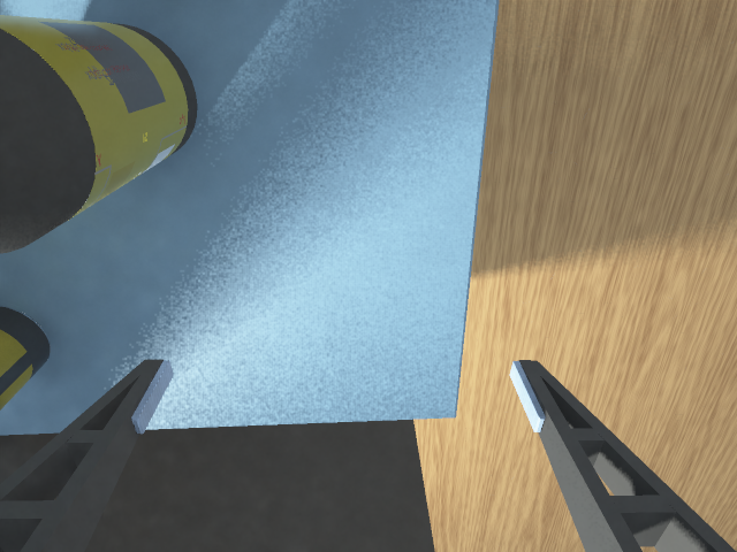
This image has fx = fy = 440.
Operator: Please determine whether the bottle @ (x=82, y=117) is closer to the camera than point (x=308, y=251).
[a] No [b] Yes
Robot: [b] Yes
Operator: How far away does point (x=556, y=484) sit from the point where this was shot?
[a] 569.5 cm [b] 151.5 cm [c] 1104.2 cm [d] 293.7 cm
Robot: [b] 151.5 cm
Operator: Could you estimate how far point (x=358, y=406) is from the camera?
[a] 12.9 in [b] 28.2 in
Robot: [a] 12.9 in
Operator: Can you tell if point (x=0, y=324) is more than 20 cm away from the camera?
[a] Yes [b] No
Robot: [a] Yes
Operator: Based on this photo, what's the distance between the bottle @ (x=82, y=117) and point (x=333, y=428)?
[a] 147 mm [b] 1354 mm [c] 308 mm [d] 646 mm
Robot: [d] 646 mm
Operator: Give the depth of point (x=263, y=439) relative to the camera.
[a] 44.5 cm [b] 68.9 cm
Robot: [b] 68.9 cm
